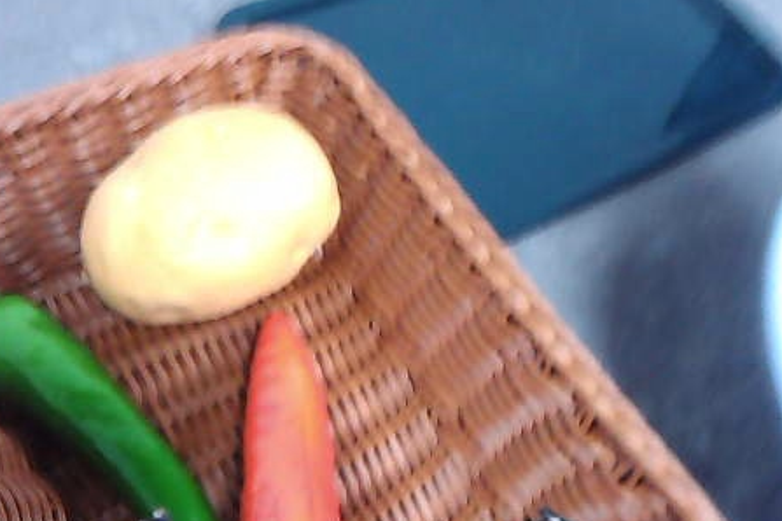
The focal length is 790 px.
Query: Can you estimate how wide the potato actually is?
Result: 64 mm
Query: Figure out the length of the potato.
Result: 91 mm
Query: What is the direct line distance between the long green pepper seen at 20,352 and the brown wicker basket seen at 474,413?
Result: 153 mm
